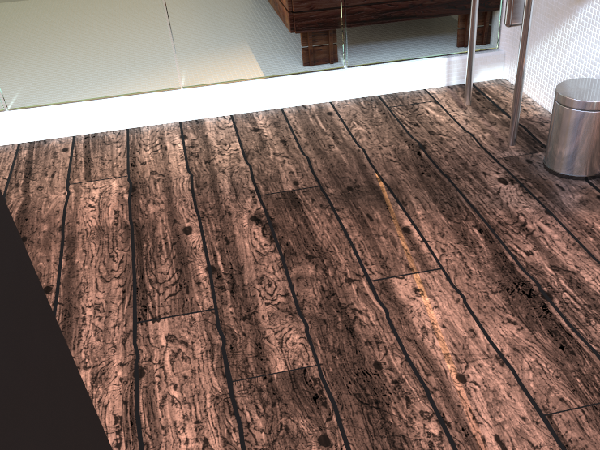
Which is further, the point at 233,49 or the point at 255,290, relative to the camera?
the point at 233,49

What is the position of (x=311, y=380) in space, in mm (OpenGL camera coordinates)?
(27, -363, -1656)

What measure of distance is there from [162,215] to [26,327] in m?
1.54

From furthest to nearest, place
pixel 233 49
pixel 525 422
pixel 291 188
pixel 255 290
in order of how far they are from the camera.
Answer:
pixel 233 49
pixel 291 188
pixel 255 290
pixel 525 422

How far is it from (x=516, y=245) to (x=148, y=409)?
113 centimetres

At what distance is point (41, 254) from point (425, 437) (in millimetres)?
1328

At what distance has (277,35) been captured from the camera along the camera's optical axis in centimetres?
296

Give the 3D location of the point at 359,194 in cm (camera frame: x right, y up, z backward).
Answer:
(20, 10, -240)

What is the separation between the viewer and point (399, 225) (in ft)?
7.25

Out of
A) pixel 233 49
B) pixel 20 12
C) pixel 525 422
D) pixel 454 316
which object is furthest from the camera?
pixel 233 49

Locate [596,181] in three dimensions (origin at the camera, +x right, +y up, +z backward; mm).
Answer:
(986, 146, -2359)

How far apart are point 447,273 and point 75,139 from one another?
1700 mm

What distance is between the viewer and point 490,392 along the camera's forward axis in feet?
5.18

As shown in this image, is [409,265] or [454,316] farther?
[409,265]

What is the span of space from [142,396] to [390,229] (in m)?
0.92

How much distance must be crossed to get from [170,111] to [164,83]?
0.11 metres

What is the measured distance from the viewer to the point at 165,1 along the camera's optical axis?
9.21 feet

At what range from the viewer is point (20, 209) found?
2476 millimetres

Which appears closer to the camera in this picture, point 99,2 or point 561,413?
point 561,413

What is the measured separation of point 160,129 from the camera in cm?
299

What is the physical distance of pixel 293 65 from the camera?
3036mm

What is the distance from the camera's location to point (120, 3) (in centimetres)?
278

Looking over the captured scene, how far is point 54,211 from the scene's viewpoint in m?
2.45
